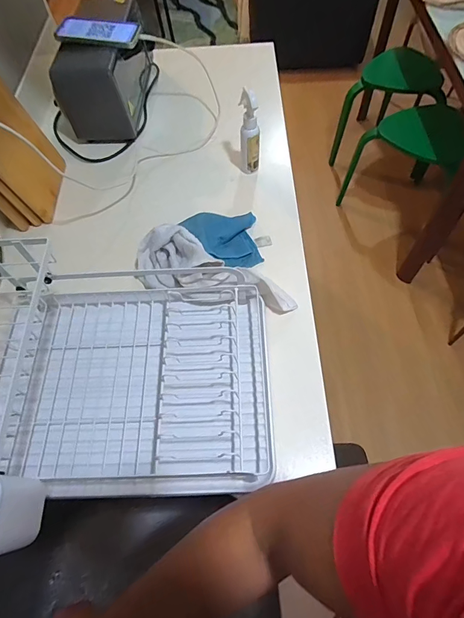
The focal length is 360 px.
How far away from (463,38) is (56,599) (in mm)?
1740

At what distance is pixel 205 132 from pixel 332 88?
1.794 metres

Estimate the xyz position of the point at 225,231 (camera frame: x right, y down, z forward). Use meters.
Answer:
(-0.012, -0.142, 0.663)

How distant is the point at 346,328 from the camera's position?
146.1cm

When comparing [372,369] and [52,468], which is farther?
[372,369]

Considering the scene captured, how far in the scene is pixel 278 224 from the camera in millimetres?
697

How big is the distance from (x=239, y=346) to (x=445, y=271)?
129.5 cm

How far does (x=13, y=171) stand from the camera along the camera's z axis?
0.644 metres

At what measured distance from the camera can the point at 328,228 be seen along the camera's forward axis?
160.7cm

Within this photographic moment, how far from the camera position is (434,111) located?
1572 millimetres

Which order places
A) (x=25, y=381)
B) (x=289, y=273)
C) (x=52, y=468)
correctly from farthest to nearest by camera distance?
(x=289, y=273) → (x=25, y=381) → (x=52, y=468)

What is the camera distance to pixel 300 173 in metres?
1.814

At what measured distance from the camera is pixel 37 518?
38.7 cm

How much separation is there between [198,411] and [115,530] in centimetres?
34.0

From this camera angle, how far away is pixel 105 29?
0.736 meters

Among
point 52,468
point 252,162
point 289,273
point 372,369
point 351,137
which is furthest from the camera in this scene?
point 351,137

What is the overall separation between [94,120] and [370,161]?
5.144 ft

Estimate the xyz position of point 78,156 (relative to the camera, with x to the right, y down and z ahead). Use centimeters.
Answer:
(-33.8, -33.5, 79.7)

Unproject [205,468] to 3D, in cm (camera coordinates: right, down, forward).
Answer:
(-3.5, 21.5, 48.8)

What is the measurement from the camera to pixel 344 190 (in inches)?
67.50

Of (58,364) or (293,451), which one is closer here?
(293,451)

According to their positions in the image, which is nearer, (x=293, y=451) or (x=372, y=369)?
(x=293, y=451)

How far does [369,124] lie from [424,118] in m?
0.470
